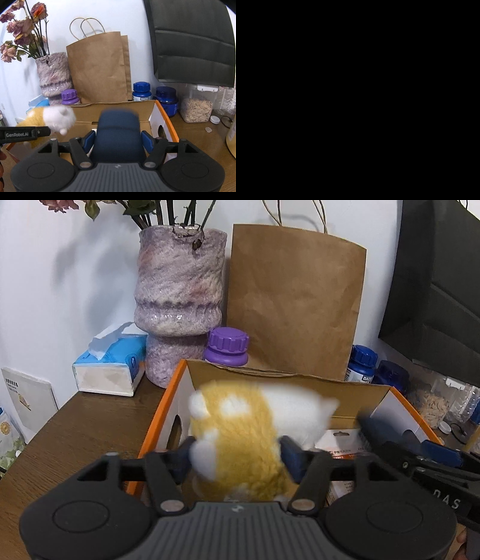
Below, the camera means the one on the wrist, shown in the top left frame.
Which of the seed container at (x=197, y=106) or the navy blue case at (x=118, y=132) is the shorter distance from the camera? the navy blue case
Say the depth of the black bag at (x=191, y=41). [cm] approximately 17.9 centimeters
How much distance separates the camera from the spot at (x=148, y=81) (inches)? approximately 14.2 inches
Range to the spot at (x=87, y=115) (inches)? approximately 12.6 inches
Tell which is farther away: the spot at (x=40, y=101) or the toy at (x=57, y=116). the spot at (x=40, y=101)
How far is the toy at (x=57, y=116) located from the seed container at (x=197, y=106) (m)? approximately 0.339 meters
